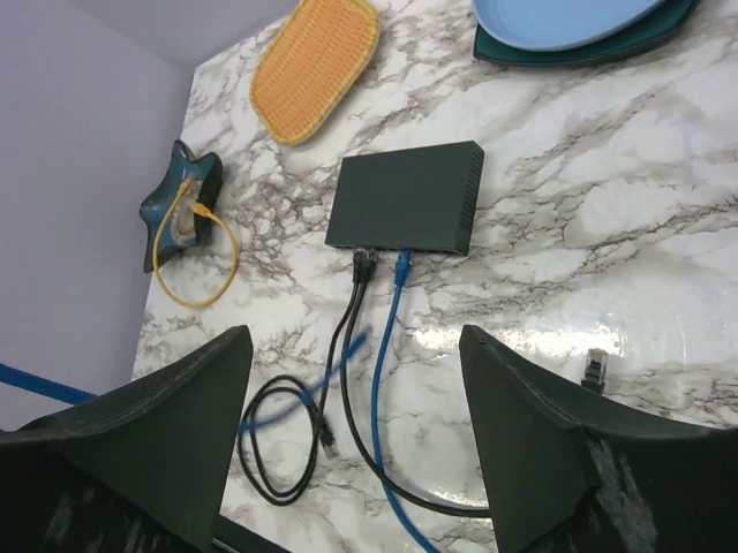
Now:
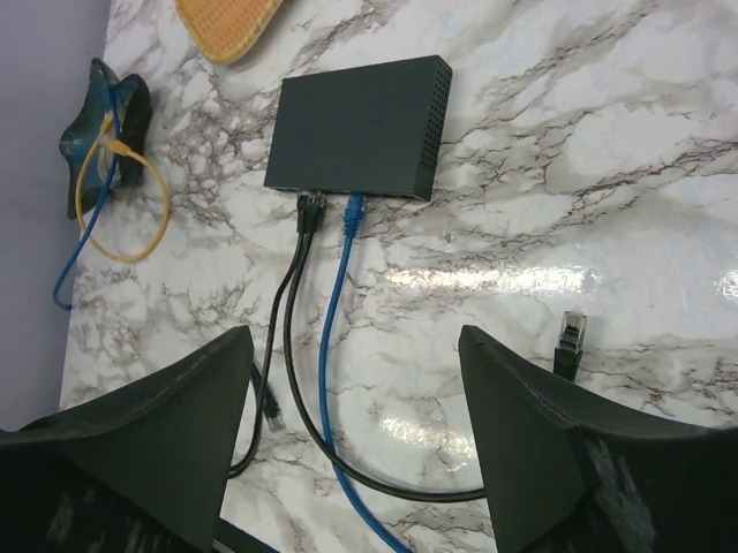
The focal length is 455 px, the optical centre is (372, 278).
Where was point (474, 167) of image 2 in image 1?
[504, 228]
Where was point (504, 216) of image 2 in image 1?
[530, 267]
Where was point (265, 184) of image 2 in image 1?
[326, 242]
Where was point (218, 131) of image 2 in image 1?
[282, 199]
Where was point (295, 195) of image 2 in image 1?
[351, 251]
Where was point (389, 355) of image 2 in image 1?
[433, 386]
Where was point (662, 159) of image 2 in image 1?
[656, 220]
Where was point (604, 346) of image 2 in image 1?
[619, 372]
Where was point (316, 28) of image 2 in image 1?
[369, 117]
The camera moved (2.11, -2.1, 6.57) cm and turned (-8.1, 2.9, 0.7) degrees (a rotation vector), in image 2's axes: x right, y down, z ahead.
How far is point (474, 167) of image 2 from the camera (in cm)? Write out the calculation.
Match in image 1: (504, 228)
Lens distortion: small
Corrected for the turn = (504, 228) rotated by (8.1, -2.9, -0.7) degrees = (481, 161)
Parallax in x = 481 − 474 = 7 px, too small to triangulate
Depth by eye ≈ 31.6 cm
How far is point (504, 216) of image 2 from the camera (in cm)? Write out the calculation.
Match in image 1: (530, 267)
Lens distortion: small
Corrected for the turn = (530, 267) rotated by (8.1, -2.9, -0.7) degrees = (506, 201)
Parallax in y = 201 − 216 = -15 px
Pixels from centre = 201 − 278 = -77 px
Depth = (focal length × move down − pixels from centre × move ahead) / parallax = (455 × (-2.1) − (-77) × 6.57) / (-15) = (-955.5 − (-505.89)) / (-15) = -449.61 / (-15) = 30.0 cm
